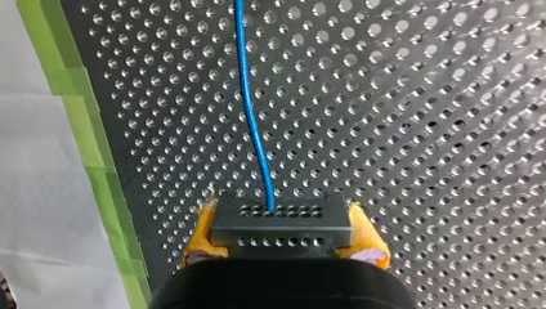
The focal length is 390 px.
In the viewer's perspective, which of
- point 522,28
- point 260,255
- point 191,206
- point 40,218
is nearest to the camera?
point 260,255

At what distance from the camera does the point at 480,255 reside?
0.356 metres

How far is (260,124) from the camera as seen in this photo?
0.355m

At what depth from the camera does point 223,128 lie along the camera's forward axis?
36.7 cm

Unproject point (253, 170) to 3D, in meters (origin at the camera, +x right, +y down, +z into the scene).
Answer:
(-0.021, 0.005, 0.379)

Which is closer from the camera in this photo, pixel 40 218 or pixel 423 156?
pixel 423 156

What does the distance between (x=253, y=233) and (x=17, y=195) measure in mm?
498

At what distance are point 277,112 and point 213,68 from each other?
0.069 m

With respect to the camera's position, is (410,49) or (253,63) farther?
(253,63)

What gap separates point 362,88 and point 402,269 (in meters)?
0.189

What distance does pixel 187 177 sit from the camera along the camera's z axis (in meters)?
0.407

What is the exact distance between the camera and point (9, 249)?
0.555 m

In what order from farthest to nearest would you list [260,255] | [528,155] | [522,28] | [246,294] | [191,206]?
[191,206], [528,155], [522,28], [260,255], [246,294]

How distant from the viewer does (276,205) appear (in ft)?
0.402

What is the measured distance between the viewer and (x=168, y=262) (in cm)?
46.7

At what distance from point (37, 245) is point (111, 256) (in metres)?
0.120

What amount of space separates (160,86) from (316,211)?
0.287m

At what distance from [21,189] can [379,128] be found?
0.439 m

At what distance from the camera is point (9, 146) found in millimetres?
455

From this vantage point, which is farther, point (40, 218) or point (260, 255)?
point (40, 218)

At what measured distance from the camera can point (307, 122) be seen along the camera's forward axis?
1.124ft

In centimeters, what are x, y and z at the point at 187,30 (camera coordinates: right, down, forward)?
(-7.5, -11.6, 33.4)

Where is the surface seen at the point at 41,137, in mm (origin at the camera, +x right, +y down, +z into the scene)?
(-260, -32, 435)
